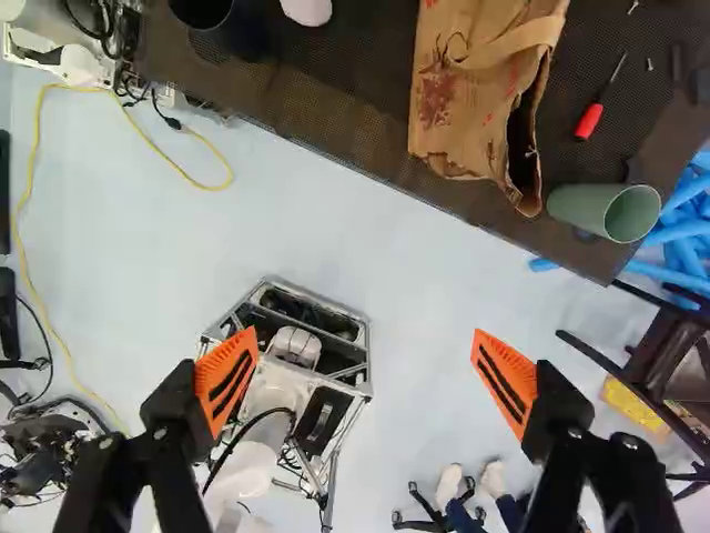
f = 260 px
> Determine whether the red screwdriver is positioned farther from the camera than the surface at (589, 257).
no
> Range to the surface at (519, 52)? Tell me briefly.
Looks like 9.7 inches.
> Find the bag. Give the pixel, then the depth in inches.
(484, 96), 13.6 inches
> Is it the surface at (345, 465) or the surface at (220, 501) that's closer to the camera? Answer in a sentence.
The surface at (220, 501) sits closer.
